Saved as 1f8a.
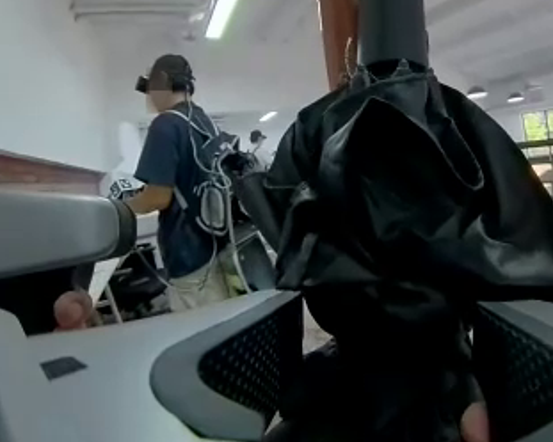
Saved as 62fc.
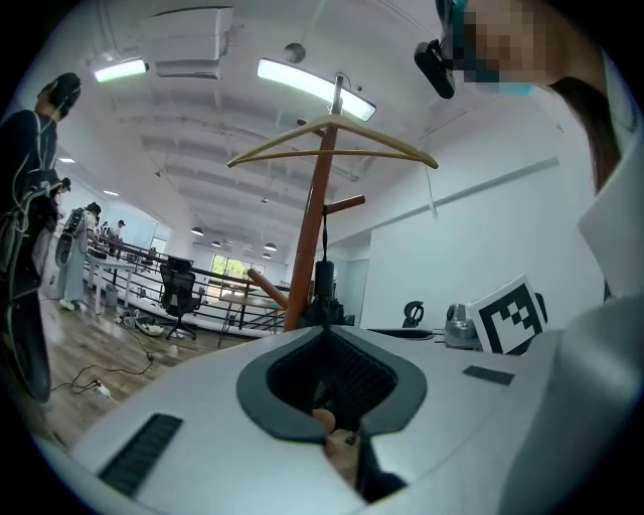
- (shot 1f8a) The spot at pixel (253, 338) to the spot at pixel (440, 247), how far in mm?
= 68
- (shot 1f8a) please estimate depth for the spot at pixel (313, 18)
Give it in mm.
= 3212
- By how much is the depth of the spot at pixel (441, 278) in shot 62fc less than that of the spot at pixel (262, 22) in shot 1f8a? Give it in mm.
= 2214
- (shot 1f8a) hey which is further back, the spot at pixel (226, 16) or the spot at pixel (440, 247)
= spot at pixel (226, 16)
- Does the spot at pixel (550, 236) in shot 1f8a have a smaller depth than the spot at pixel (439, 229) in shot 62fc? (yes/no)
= Yes.
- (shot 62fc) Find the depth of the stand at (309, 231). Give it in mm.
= 253
